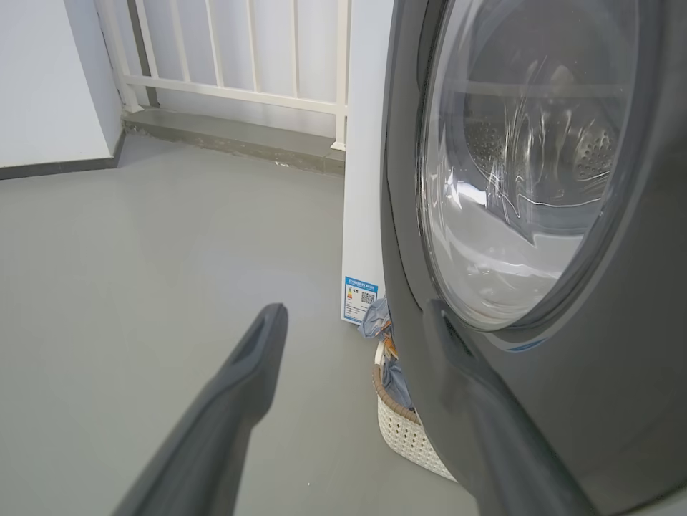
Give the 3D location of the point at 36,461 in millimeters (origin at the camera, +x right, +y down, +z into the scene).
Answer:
(-424, 281, 499)

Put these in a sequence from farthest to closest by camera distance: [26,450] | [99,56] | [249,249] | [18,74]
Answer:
[99,56], [18,74], [249,249], [26,450]

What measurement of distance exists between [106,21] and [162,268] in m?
1.406

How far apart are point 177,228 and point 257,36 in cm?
80.2

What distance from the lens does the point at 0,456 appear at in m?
0.502

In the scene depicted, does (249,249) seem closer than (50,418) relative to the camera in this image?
No

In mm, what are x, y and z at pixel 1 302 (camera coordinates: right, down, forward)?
(-718, 94, 759)

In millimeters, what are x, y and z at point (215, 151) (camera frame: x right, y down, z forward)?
(-553, -457, 1551)

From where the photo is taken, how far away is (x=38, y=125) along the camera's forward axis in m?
1.240

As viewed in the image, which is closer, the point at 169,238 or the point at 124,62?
the point at 169,238

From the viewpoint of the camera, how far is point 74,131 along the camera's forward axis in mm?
1287

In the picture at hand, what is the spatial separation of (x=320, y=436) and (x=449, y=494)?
196 millimetres

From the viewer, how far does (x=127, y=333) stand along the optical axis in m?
0.701

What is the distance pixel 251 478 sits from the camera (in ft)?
1.609

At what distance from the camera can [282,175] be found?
1357 mm

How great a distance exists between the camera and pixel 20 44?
1.105 m

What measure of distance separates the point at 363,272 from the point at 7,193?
1.305m

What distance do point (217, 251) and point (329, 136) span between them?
2.592ft

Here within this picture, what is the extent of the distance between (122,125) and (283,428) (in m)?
1.685

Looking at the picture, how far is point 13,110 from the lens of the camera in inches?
47.03

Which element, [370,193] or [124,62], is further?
[124,62]

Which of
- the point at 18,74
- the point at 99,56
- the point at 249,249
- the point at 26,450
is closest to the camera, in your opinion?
the point at 26,450

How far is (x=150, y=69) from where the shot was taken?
5.306 ft
